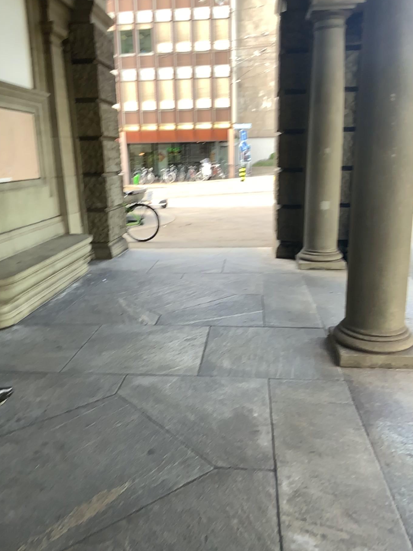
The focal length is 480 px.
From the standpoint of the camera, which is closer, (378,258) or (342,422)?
(342,422)

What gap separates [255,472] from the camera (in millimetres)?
2307

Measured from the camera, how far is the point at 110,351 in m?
3.73

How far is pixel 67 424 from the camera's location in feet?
8.94

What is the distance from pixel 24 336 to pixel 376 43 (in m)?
3.44

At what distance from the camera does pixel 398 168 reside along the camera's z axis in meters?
3.16

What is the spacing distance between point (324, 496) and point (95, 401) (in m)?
1.48

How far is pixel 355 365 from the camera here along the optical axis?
134 inches

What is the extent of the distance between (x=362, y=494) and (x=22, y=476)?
5.14ft

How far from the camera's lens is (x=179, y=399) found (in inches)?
118

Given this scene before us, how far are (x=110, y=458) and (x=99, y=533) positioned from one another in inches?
19.4

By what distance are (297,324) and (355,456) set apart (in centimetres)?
190

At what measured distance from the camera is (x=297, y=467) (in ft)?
7.65

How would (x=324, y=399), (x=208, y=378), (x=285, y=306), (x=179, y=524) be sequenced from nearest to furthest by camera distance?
1. (x=179, y=524)
2. (x=324, y=399)
3. (x=208, y=378)
4. (x=285, y=306)

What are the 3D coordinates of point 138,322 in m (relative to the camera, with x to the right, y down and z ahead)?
(-0.62, 0.42, 4.35)

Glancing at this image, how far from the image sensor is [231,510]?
6.77 feet

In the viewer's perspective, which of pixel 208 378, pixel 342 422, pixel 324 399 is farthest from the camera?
pixel 208 378

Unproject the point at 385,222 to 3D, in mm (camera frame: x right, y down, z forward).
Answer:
(1203, -356, 3263)

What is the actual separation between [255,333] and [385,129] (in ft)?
6.09

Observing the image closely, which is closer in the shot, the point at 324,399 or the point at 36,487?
the point at 36,487

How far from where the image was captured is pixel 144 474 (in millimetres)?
2296

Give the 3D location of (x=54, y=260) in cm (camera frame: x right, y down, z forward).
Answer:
(-157, -15, 498)
